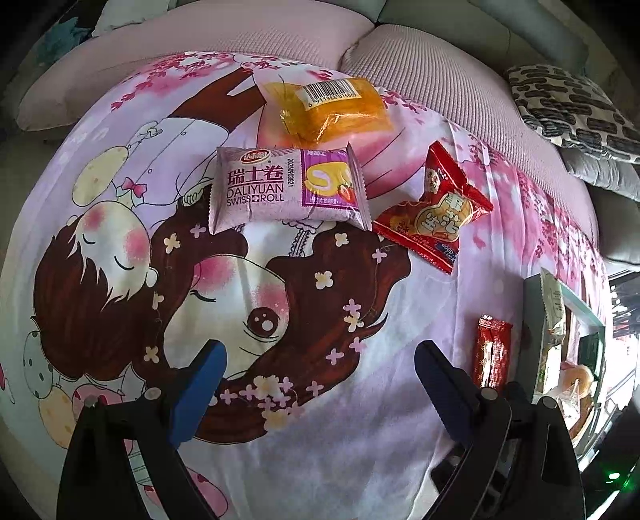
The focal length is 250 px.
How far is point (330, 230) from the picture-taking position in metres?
0.166

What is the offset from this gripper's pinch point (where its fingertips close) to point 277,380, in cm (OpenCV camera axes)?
(-2.5, 2.9, 0.7)

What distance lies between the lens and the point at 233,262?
0.493ft

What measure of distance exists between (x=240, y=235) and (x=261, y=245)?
0.051 feet

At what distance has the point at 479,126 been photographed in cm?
25.7

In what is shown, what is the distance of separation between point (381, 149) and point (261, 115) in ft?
0.361

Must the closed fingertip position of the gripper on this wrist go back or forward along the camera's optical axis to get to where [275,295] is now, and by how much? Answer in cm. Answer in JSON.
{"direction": "forward", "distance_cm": 1.9}

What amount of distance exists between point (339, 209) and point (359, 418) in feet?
0.438

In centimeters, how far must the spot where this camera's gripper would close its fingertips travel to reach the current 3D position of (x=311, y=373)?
2.8

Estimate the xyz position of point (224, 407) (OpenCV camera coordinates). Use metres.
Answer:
(-0.058, 0.081, 0.126)

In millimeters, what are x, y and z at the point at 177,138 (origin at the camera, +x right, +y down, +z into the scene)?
(-116, -112, 155)

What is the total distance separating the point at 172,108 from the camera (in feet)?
0.538

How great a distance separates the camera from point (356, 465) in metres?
0.128

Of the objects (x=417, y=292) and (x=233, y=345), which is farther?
(x=417, y=292)

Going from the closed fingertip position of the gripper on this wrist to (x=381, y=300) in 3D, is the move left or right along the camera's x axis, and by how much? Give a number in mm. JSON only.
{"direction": "right", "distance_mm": 42}

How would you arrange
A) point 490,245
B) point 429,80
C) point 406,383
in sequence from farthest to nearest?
point 429,80 → point 490,245 → point 406,383

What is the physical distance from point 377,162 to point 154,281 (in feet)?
0.644

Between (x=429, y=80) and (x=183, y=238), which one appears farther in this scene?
(x=429, y=80)

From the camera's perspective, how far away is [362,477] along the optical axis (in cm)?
12.6

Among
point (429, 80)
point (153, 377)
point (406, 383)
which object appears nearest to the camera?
point (153, 377)

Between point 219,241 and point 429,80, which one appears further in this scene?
point 429,80

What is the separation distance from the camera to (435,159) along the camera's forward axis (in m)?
0.143

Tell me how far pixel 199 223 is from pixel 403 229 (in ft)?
0.462

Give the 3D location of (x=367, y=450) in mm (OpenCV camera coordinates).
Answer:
(33, 118, 132)

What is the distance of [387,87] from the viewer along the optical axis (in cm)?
25.8

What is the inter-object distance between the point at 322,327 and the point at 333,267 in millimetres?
39

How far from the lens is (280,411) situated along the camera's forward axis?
13.2 centimetres
